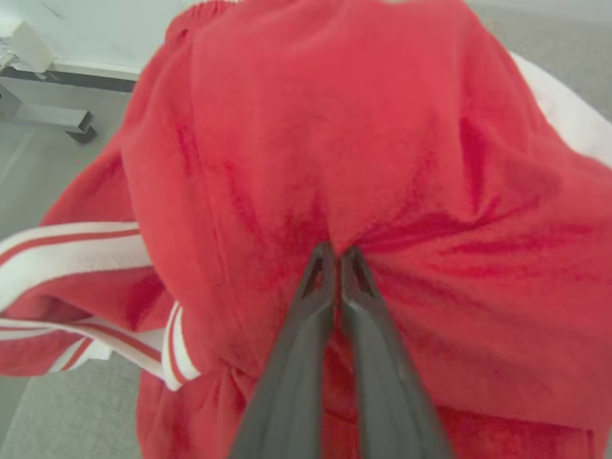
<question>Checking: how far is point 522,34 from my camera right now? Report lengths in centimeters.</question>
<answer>18.3 centimeters</answer>
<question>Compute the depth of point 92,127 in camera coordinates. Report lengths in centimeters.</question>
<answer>68.1 centimeters</answer>
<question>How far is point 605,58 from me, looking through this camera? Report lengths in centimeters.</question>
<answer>17.0 centimeters</answer>
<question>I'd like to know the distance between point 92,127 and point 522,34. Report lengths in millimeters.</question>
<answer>783 millimeters</answer>
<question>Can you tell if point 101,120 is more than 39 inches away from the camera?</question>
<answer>no</answer>
